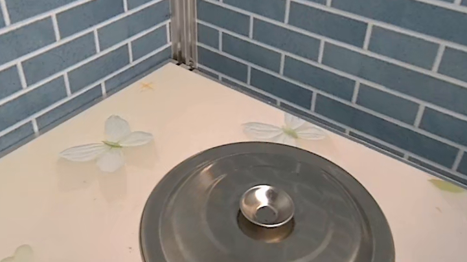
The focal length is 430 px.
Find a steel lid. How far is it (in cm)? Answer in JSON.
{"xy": [267, 247], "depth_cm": 42.8}
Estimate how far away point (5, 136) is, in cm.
56.0
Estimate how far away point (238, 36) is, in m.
0.69
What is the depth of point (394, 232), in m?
0.46
